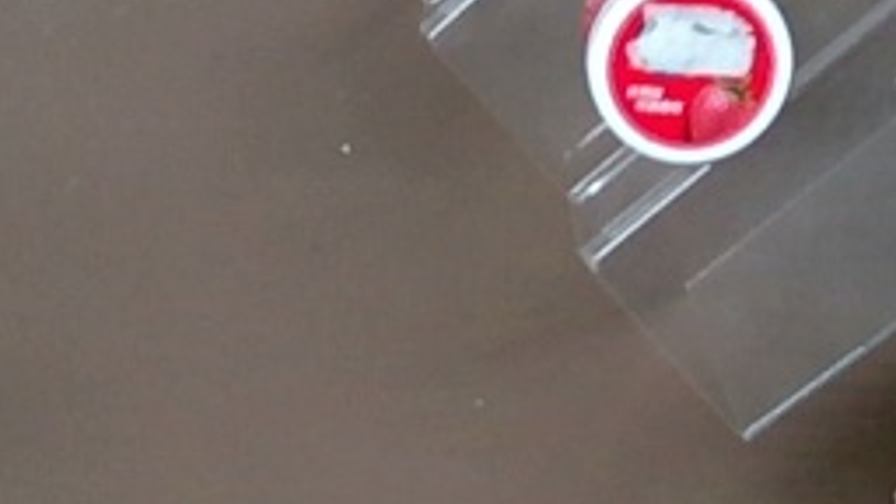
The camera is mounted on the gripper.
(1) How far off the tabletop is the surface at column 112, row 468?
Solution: Approx. 0.000 m
